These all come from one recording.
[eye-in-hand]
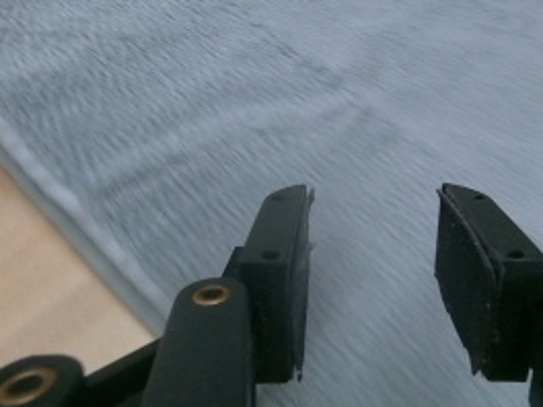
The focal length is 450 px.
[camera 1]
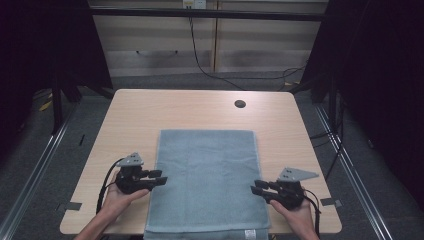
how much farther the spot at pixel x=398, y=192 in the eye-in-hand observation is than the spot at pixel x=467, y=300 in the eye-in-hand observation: 90 mm
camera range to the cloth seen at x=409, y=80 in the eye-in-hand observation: 210 mm
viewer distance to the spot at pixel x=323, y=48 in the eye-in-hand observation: 214 mm
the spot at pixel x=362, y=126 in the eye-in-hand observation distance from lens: 188 mm
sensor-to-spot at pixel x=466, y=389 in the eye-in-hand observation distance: 129 mm
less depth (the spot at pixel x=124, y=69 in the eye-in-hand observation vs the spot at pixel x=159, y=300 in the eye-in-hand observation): the spot at pixel x=159, y=300 in the eye-in-hand observation
